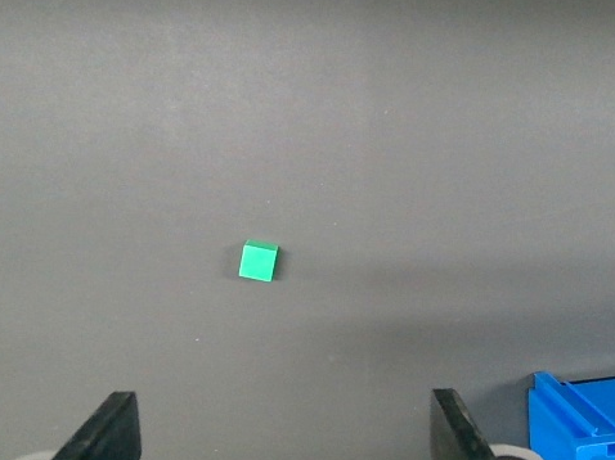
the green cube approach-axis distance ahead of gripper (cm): 40
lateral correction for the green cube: left
